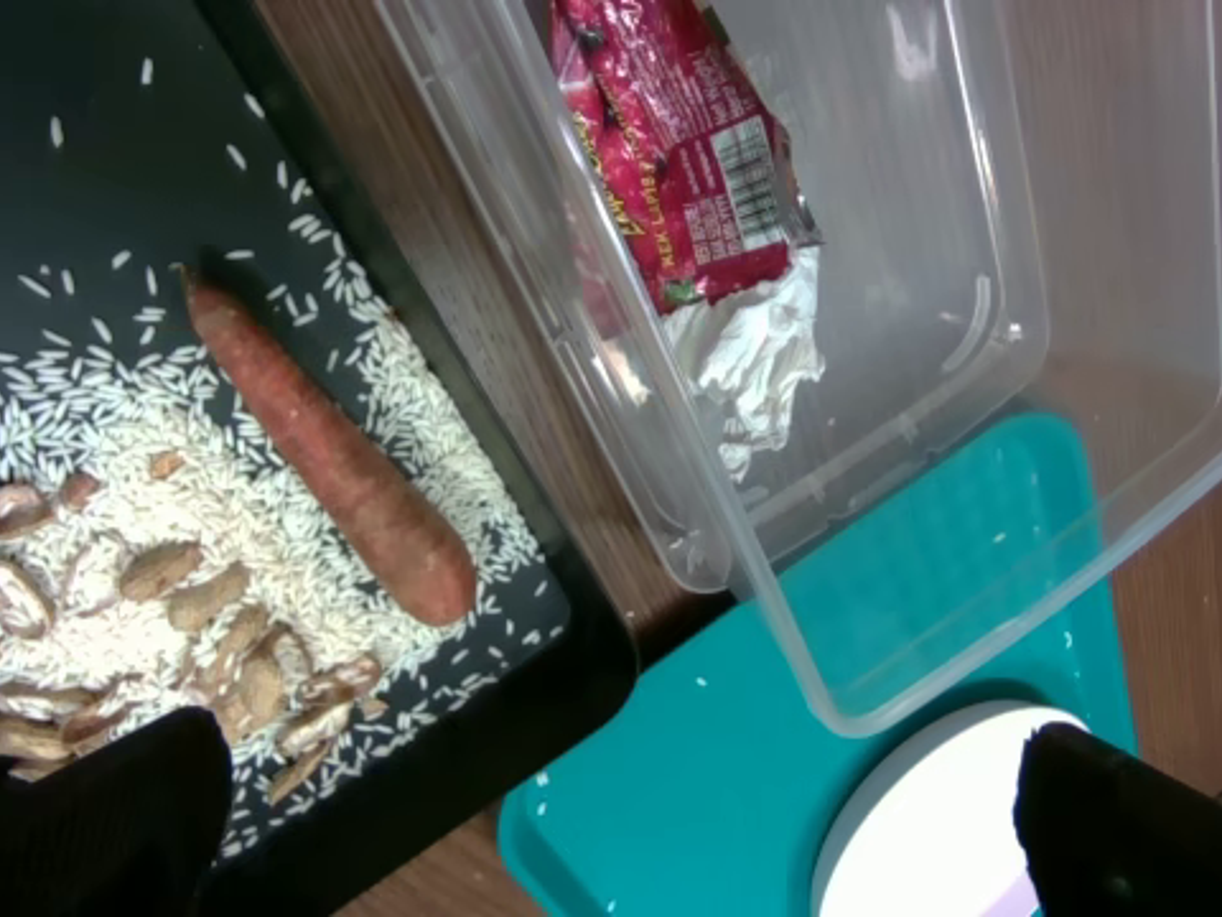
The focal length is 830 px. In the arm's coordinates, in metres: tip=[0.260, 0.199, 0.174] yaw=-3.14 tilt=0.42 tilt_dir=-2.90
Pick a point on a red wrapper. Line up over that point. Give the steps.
Red wrapper: at (675, 128)
Going straight down, the gripper lands at: (388, 376)
Gap right in the image: about 0.076 m
Gap up in the image: about 0.071 m
Image right, in the arm's axes = (cos(yaw), sin(yaw)) = (cos(-3.14), sin(-3.14)) = (-1.000, -0.002)
Image up, in the arm's axes = (-sin(yaw), cos(yaw)) = (0.002, -1.000)
Move = gap right * image right + gap up * image up = 0.076 * (-1.000, -0.002) + 0.071 * (0.002, -1.000) = (-0.076, -0.071) m
Target = tip + move = (0.260, 0.199) + (-0.076, -0.071) = (0.184, 0.128) m
Length of the move = sqrt((-0.076)^2 + (-0.071)^2) = 0.104 m
Lined up to begin with (within 0.02 m)? 0.104 >= 0.02, so no
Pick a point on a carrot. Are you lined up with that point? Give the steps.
Carrot: at (332, 447)
Going straight down, the gripper lands at: (388, 376)
Gap right in the image: about -0.019 m
Gap up in the image: about -0.016 m
Image right, in the arm's axes = (cos(yaw), sin(yaw)) = (cos(-3.14), sin(-3.14)) = (-1.000, -0.002)
Image up, in the arm's axes = (-sin(yaw), cos(yaw)) = (0.002, -1.000)
Move = gap right * image right + gap up * image up = -0.019 * (-1.000, -0.002) + (-0.016) * (0.002, -1.000) = (0.019, 0.016) m
Target = tip + move = (0.260, 0.199) + (0.019, 0.016) = (0.279, 0.215) m
Length of the move = sqrt(0.019^2 + 0.016^2) = 0.025 m
Lined up (within 0.02 m)? 0.025 >= 0.02, so no
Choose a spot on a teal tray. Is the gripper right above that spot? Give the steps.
Teal tray: at (701, 745)
Going straight down, the gripper lands at: (388, 376)
Gap right in the image: about 0.117 m
Gap up in the image: about -0.175 m
Image right, in the arm's axes = (cos(yaw), sin(yaw)) = (cos(-3.14), sin(-3.14)) = (-1.000, -0.002)
Image up, in the arm's axes = (-sin(yaw), cos(yaw)) = (0.002, -1.000)
Move = gap right * image right + gap up * image up = 0.117 * (-1.000, -0.002) + (-0.175) * (0.002, -1.000) = (-0.117, 0.175) m
Target = tip + move = (0.260, 0.199) + (-0.117, 0.175) = (0.143, 0.374) m
Length of the move = sqrt((-0.117)^2 + 0.175^2) = 0.211 m
Lined up (within 0.02 m)? 0.211 >= 0.02, so no
